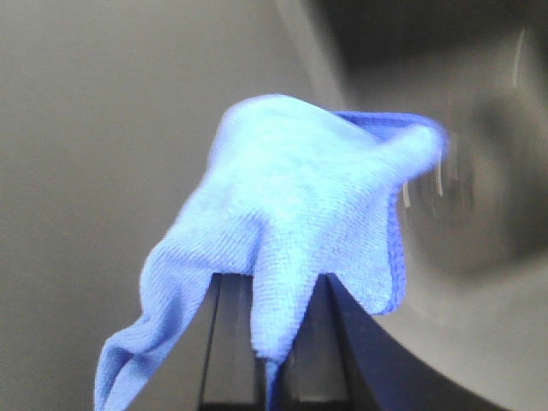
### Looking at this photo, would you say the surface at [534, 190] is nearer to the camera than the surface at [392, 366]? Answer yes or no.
no

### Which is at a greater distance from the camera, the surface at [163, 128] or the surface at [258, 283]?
The more distant is the surface at [163, 128].

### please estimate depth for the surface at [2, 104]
Estimated at 16.5 inches.

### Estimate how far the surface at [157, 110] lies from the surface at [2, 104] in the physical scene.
6.0 inches or so.

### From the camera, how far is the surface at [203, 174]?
I'd estimate 15.4 inches.

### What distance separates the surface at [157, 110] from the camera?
Approximately 16.7 inches.

